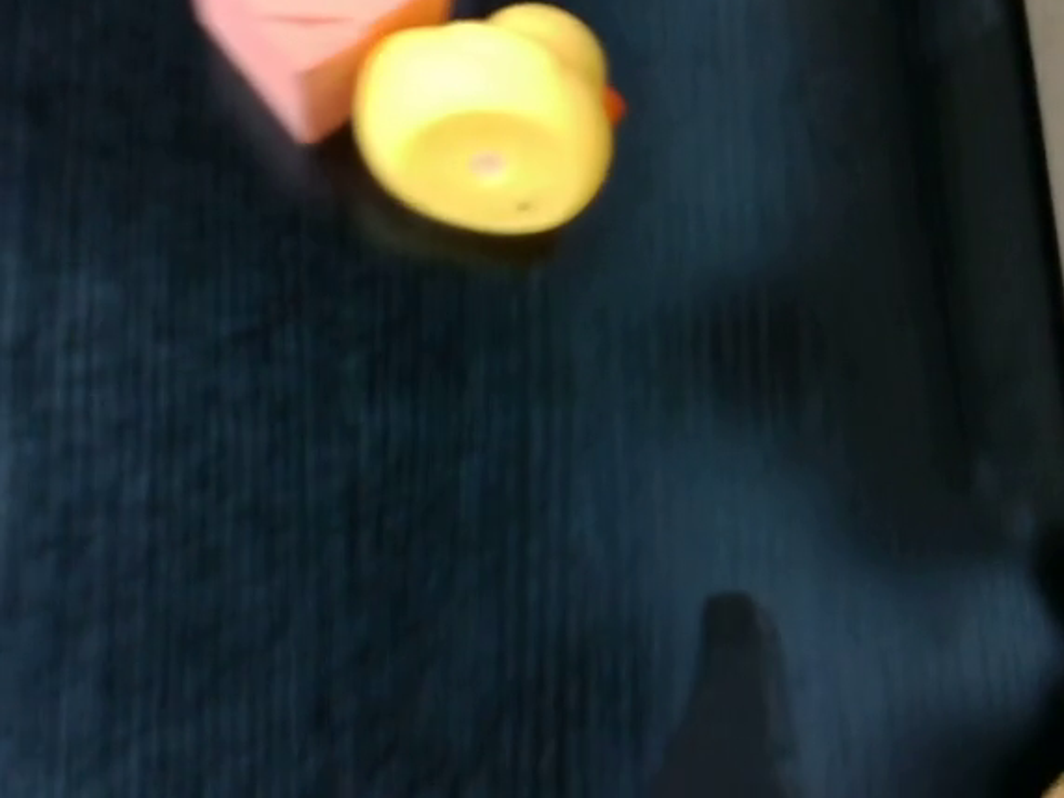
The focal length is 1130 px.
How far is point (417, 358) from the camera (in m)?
0.23
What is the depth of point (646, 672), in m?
0.23
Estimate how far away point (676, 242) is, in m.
0.25
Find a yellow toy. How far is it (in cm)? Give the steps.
Pixel: (488, 129)
Edge pixels: (461, 20), (506, 235)
Size in pixels = √((506 - 461)² + (235 - 20)²) = 220 px
True size ≈ 4.6 cm
Distance from the camera = focal length · true size / size in pixels = 1130 · 4.6 / 220 = 23.6 cm
